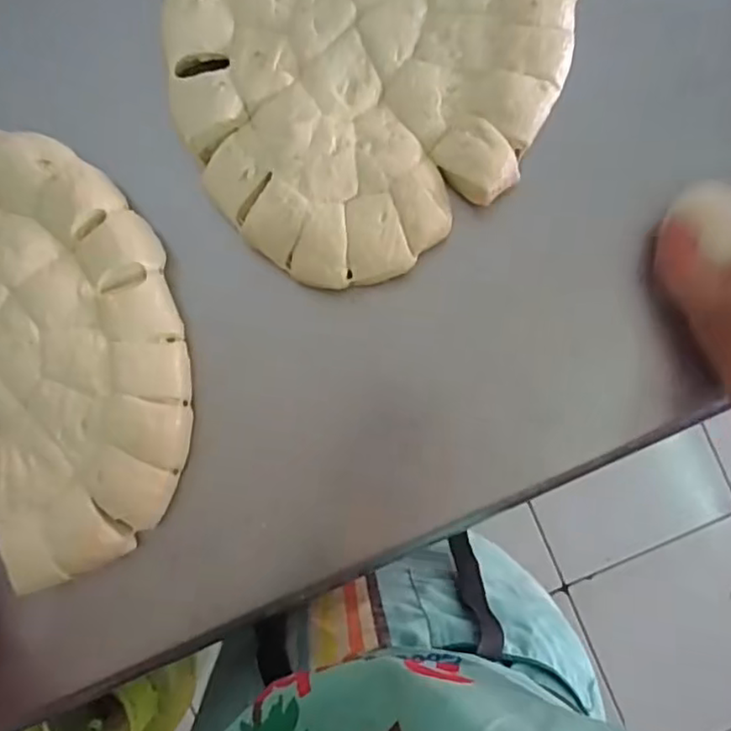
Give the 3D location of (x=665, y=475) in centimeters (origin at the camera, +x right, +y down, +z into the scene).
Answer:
(59.7, 21.9, 125.7)

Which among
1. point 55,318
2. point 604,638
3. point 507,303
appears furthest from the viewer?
point 604,638

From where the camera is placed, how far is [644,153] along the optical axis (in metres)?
0.453

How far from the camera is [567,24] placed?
0.428 metres

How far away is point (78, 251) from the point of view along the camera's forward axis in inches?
16.90

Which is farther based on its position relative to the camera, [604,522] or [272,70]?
[604,522]

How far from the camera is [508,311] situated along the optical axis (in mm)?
460

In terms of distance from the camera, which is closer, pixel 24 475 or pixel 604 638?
pixel 24 475

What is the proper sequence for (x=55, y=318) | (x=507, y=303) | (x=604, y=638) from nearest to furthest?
(x=55, y=318) < (x=507, y=303) < (x=604, y=638)

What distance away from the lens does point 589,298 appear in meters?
0.453

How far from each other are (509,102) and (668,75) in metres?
0.129

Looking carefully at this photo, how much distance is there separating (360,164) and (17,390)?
0.268 meters

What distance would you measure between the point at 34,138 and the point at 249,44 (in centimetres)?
15.6

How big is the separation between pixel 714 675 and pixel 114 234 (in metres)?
1.296

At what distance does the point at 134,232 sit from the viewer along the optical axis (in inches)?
16.82

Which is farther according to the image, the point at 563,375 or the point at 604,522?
the point at 604,522

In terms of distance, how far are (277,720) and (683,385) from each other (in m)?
0.341

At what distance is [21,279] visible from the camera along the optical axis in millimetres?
421

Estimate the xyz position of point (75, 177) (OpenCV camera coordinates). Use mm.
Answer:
(-191, -124, 423)

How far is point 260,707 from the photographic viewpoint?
0.343m

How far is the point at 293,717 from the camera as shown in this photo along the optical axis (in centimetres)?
33.5

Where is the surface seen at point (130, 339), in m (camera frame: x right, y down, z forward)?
(-0.154, -0.017, 0.422)

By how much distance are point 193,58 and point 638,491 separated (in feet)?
3.885
